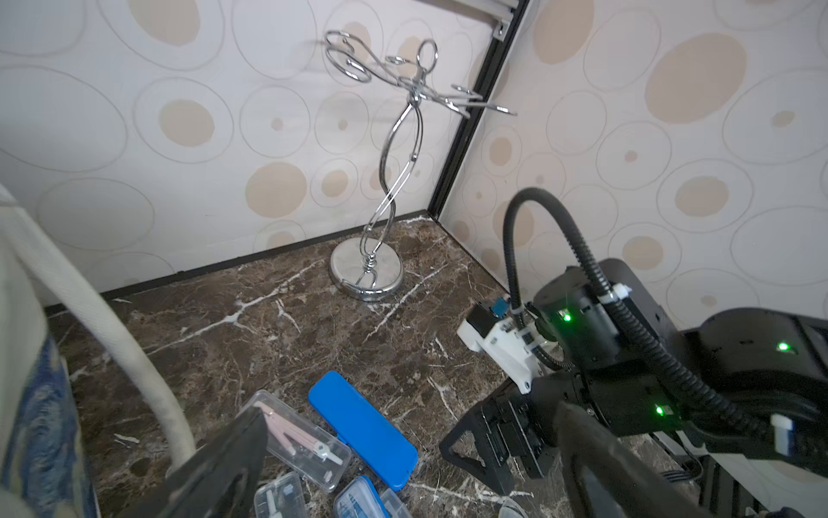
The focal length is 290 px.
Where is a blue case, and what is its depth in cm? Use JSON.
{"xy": [360, 425], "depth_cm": 36.7}
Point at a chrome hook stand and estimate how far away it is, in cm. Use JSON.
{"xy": [366, 265], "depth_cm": 54.8}
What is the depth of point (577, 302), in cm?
20.9
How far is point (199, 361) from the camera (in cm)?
37.9
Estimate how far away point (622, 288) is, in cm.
19.4
